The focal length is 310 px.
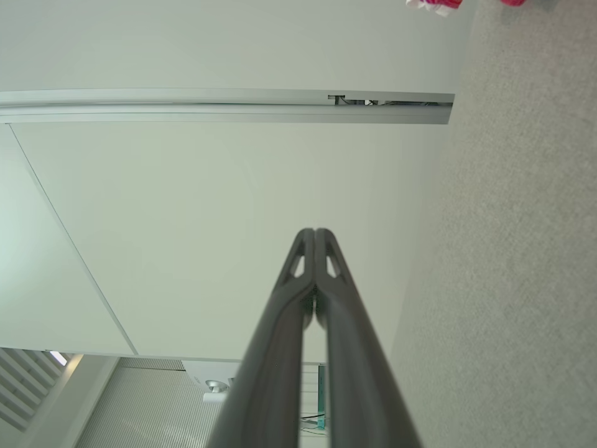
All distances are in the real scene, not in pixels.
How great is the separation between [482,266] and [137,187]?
0.802m

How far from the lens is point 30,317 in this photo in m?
1.200

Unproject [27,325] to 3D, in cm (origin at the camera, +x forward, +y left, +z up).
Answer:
(124.5, 107.9, -40.6)

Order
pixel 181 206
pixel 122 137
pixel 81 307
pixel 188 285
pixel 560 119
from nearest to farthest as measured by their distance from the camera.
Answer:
pixel 560 119
pixel 122 137
pixel 181 206
pixel 188 285
pixel 81 307

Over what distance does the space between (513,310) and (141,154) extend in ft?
2.562

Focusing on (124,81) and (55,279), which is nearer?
(124,81)

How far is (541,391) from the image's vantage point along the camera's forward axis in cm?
17.4

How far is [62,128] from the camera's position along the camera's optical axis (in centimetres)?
71.3

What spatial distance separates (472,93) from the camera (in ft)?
0.912

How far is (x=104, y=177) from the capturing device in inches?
31.03

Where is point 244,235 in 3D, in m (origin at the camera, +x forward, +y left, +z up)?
(0.871, 0.152, -0.031)

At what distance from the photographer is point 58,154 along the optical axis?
0.758 meters

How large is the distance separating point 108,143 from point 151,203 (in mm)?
173

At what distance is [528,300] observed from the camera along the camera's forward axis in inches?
7.35

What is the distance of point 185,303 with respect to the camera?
3.567ft

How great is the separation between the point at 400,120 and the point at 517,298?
52.3cm

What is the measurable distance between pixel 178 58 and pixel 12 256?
893 mm

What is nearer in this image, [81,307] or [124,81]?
[124,81]

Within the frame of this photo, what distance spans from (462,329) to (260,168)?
56.9 centimetres

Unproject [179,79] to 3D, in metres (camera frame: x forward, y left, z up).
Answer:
(0.628, 0.242, 0.295)

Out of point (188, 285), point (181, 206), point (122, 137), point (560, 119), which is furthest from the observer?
point (188, 285)

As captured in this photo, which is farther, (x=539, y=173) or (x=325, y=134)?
(x=325, y=134)

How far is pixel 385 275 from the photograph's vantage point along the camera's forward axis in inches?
36.78
